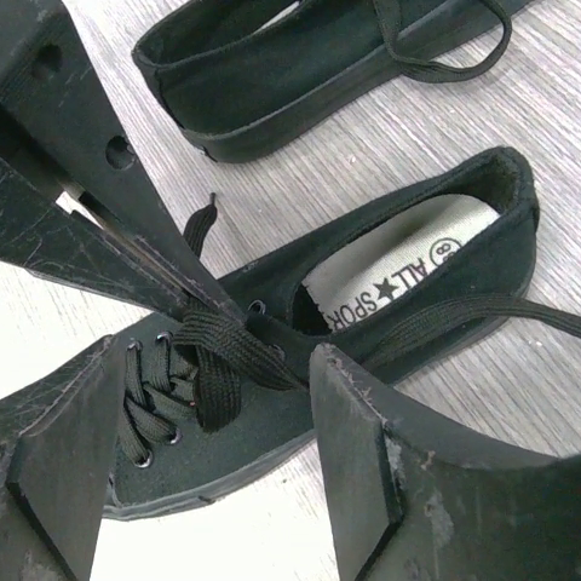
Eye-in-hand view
Q: Is a leftward sweep from the image centre the one that risks meeting the pale insole at 384,263?
A: no
Q: If the image were rotated 90 degrees counterclockwise, would the shoe at 253,65 be below or above the pale insole at 384,263?
A: below
Q: Viewing this photo on a small screen that starts at the top and scrolls down, which of the shoe at 253,65 or the pale insole at 384,263 comes into view first?
A: the shoe
